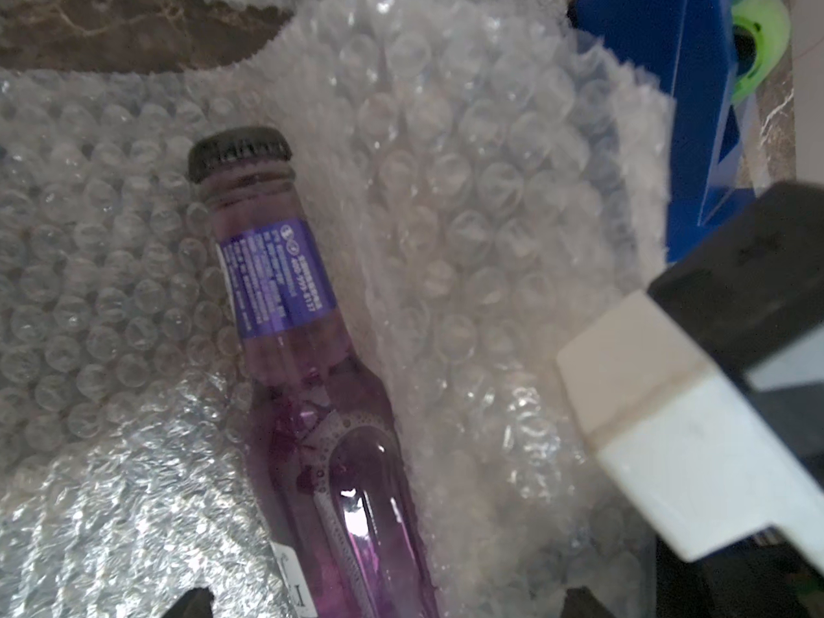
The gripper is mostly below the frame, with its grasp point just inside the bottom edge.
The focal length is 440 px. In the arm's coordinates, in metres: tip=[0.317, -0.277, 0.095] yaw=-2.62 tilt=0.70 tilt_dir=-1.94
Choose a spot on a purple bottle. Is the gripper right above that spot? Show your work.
Purple bottle: pixel (329, 415)
Spot straight below the gripper: (337, 566)
Offset right in the picture: about -0.001 m
Offset up in the picture: about 0.036 m
Picture right, in the arm's axes = (cos(yaw), sin(yaw)) = (cos(-2.62), sin(-2.62)) = (-0.867, -0.498)
Picture up, in the arm's axes = (-sin(yaw), cos(yaw)) = (0.498, -0.867)
Move = offset right * picture right + offset up * picture up = -0.001 * (-0.867, -0.498) + 0.036 * (0.498, -0.867) = (0.019, -0.031) m
Target = tip + move = (0.317, -0.277) + (0.019, -0.031) = (0.336, -0.308) m
Length of the move = sqrt(0.019^2 + (-0.031)^2) = 0.036 m
Lined up (within 0.02 m)? 0.036 >= 0.02, so no
